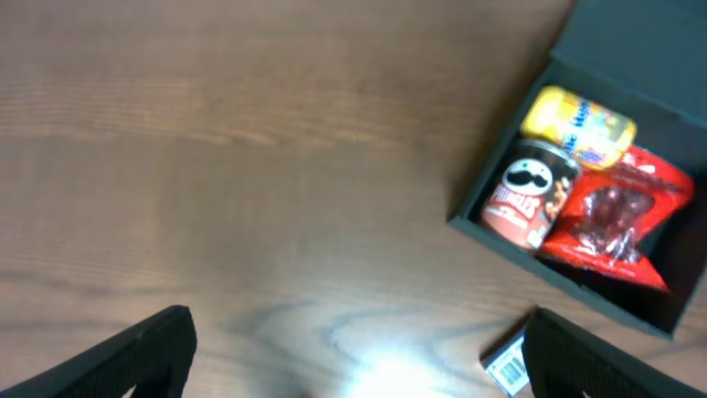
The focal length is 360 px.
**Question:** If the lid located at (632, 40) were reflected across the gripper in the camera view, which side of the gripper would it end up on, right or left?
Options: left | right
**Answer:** left

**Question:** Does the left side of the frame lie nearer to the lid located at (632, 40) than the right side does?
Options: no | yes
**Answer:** no

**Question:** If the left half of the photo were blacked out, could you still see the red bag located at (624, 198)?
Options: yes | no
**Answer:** yes

